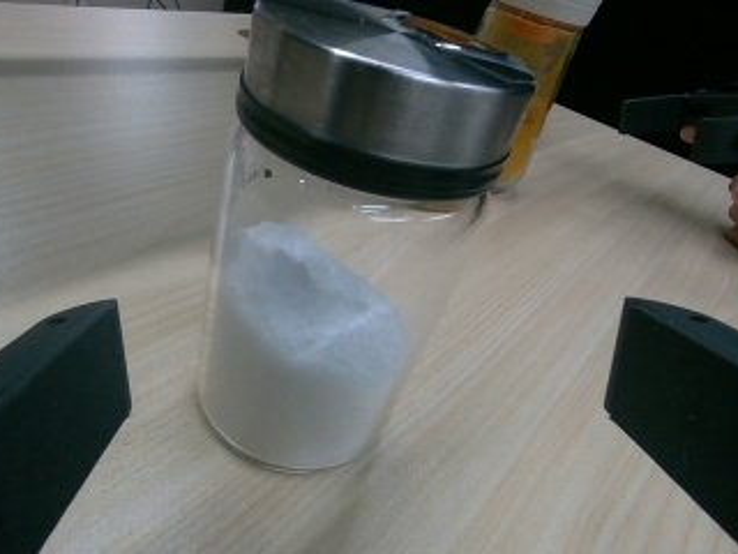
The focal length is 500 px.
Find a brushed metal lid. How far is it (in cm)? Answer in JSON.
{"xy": [381, 105], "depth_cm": 10.1}
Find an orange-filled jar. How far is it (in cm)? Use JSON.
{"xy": [531, 28], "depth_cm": 34.5}
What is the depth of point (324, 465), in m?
0.175
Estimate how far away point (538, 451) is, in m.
0.208
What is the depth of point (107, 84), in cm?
39.7
